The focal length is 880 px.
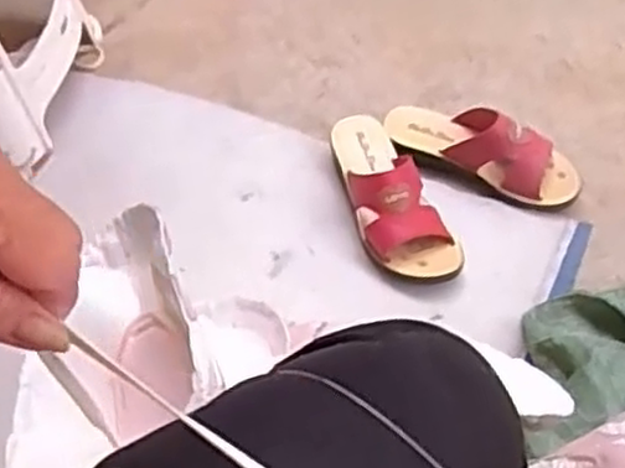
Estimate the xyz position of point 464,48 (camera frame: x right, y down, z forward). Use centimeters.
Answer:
(19.8, -24.2, 113.7)

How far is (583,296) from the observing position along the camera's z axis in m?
0.859

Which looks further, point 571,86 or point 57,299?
point 571,86

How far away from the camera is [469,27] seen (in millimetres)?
1171

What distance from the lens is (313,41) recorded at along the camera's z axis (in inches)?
45.48

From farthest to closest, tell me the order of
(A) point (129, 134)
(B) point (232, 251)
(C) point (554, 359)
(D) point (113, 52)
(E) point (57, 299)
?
(D) point (113, 52)
(A) point (129, 134)
(B) point (232, 251)
(C) point (554, 359)
(E) point (57, 299)

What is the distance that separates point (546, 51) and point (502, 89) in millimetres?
102

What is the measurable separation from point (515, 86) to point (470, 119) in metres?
0.141

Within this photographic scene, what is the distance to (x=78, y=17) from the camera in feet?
3.657

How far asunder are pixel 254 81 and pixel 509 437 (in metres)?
0.806

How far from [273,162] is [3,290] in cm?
72.2

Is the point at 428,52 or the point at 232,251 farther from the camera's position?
the point at 428,52

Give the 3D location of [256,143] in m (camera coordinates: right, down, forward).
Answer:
(-0.066, -0.107, 1.040)

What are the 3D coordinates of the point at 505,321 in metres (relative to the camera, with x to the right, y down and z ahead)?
(0.194, 0.088, 0.872)

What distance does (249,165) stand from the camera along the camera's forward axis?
1019 mm

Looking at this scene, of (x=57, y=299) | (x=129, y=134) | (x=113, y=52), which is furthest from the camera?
(x=113, y=52)

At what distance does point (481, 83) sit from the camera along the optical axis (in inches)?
42.78

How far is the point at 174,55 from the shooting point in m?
1.148

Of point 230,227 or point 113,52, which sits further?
point 113,52

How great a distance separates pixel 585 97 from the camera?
107.8cm

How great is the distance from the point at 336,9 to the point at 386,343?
0.908m

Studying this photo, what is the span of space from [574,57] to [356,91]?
293 millimetres

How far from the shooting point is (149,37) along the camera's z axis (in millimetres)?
1177
